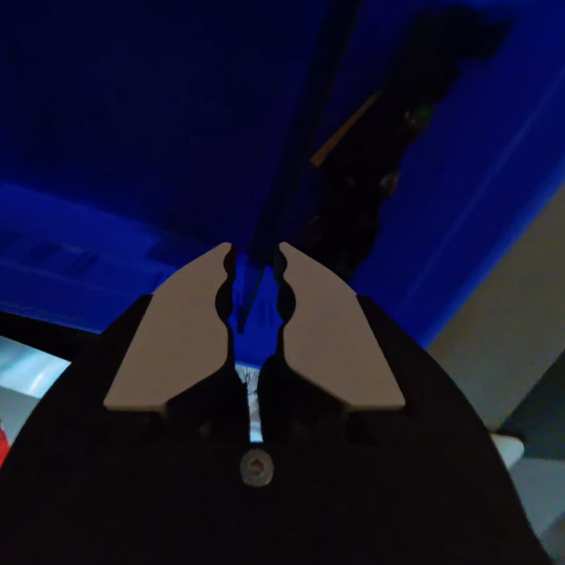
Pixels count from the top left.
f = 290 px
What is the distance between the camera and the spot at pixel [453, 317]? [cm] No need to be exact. Approximately 28 centimetres.
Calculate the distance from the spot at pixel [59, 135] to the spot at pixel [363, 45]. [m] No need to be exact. Around 0.20 metres.
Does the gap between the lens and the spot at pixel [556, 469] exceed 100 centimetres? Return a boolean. false
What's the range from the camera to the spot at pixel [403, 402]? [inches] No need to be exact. Around 3 inches.
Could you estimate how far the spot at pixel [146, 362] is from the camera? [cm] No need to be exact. It's roughly 7 centimetres from the lens.
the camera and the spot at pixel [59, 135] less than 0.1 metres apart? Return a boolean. false
